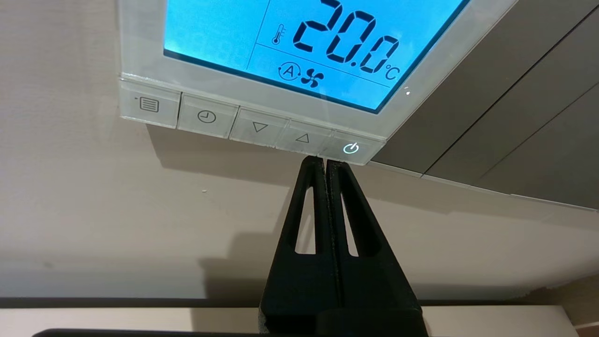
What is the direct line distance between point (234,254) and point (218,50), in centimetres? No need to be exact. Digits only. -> 17
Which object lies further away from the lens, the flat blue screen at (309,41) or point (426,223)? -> point (426,223)
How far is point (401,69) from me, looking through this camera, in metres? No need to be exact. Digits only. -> 0.09
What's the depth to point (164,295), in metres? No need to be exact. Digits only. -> 0.27
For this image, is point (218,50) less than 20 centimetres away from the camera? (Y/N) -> Y
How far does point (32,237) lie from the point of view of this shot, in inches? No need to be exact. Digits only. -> 7
